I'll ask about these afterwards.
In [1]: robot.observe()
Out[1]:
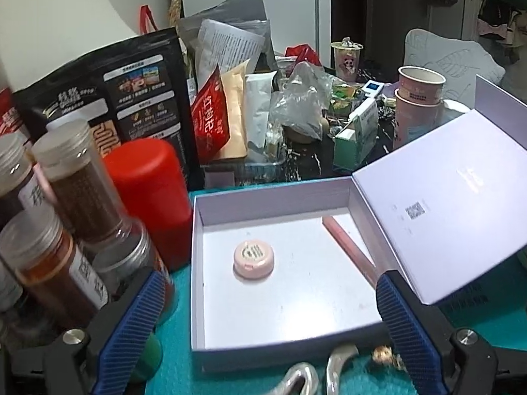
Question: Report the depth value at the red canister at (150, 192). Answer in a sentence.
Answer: That's 32.6 cm.

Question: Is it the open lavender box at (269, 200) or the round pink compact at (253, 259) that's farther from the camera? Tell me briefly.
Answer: Farther: the open lavender box

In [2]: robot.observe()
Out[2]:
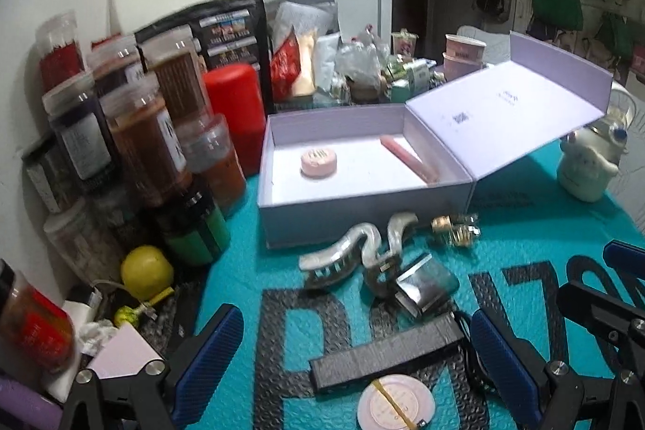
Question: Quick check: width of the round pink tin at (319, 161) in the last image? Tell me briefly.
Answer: About 4.8 cm across.

